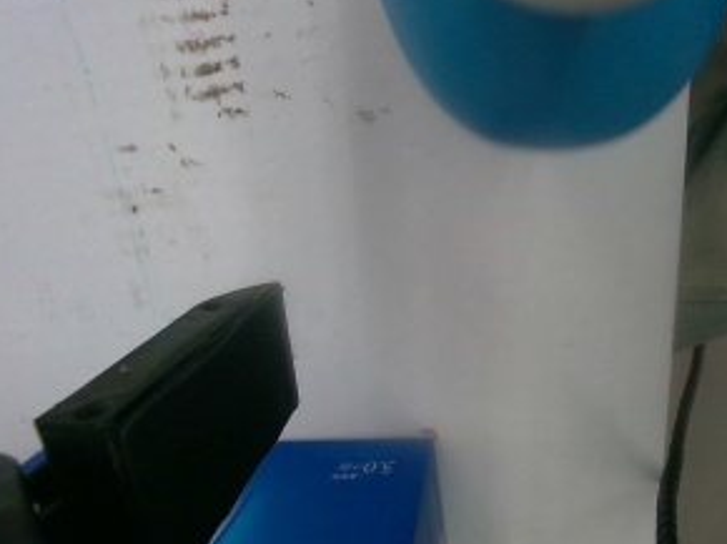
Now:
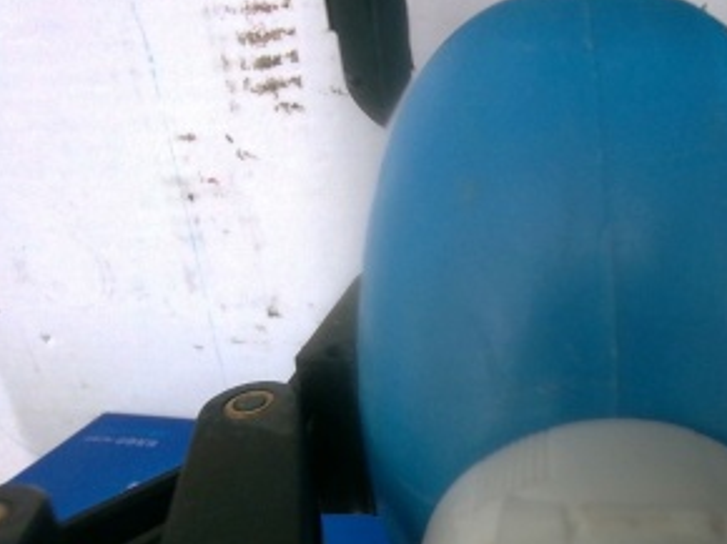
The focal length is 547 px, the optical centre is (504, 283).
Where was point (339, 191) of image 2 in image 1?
[287, 193]
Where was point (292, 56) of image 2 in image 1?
[232, 62]
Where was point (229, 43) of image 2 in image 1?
[168, 52]
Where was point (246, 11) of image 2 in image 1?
[184, 20]
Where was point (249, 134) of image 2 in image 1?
[193, 141]
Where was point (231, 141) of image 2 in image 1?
[175, 150]
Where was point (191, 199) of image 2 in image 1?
[135, 211]
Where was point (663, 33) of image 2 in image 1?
out of view
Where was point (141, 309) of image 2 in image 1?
[85, 330]
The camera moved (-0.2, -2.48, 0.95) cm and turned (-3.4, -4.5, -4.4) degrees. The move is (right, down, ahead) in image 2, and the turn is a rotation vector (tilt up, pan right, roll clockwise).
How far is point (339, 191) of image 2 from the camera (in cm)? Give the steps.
In image 1: (287, 193)
Lens distortion: small
Without the rotation = (287, 193) rotated by (3.4, 4.5, 4.4) degrees = (342, 148)
Parallax in y = 148 − 191 = -43 px
Pixels from centre = 148 − 283 = -135 px
Depth = (focal length × move down − pixels from centre × move ahead) / parallax = (547 × (-2.48) − (-135) × 0.95) / (-43) = (-1356.56 − (-128.25)) / (-43) = -1228.31 / (-43) = 28.6 cm
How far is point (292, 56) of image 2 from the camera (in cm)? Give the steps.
In image 1: (232, 62)
Lens distortion: small
Without the rotation = (232, 62) rotated by (3.4, 4.5, 4.4) degrees = (296, 13)
Parallax in y = 13 − 56 = -43 px
Pixels from centre = 13 − 283 = -270 px
Depth = (focal length × move down − pixels from centre × move ahead) / parallax = (547 × (-2.48) − (-270) × 0.95) / (-43) = (-1356.56 − (-256.5)) / (-43) = -1100.06 / (-43) = 25.6 cm
